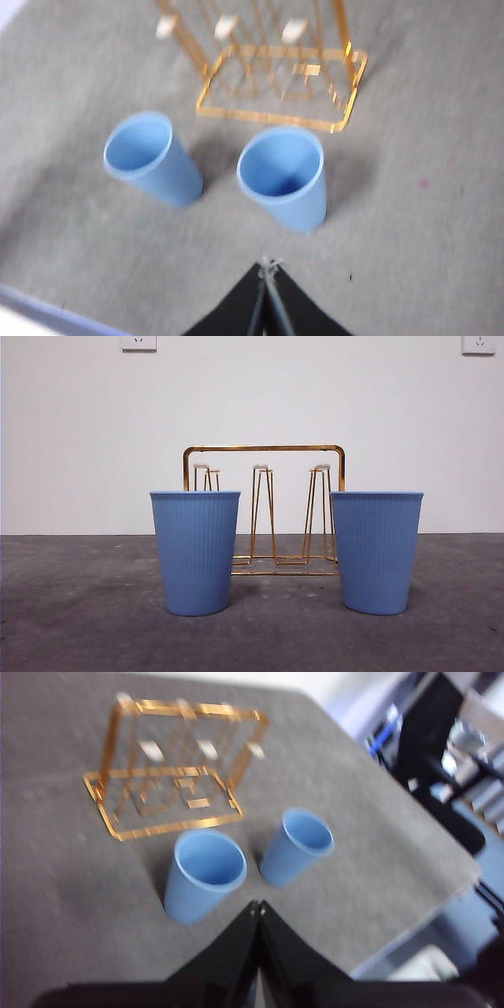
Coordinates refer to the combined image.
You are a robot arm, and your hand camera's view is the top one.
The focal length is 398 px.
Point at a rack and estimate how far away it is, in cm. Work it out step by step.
Position in the image: (272, 64)
Opposite edges: (188, 58), (367, 58)
Size in pixels = 367 - 188 = 179 px
Physical size ≈ 24.2 cm
Depth = focal length * physical size / size in pixels = 398 * 24.2 / 179 = 53.8 cm
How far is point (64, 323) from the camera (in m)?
0.479
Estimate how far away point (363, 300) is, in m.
0.398
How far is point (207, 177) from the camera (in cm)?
52.3
